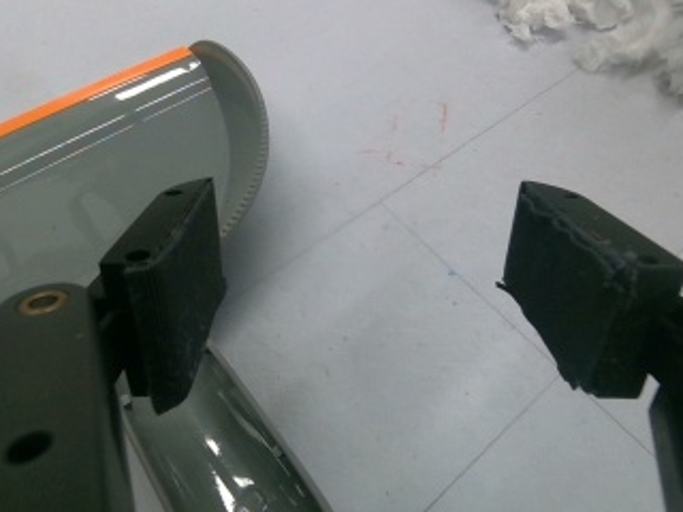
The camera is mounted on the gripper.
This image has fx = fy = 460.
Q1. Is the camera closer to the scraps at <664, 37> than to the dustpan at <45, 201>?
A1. nope

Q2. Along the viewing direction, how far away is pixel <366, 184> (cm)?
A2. about 19.7 cm

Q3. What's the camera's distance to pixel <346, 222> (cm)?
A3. about 18.6 cm

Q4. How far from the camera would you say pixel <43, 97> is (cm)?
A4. about 22.2 cm

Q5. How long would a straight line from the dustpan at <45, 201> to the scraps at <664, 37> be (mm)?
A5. about 298 mm

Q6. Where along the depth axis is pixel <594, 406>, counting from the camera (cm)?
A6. about 14.9 cm

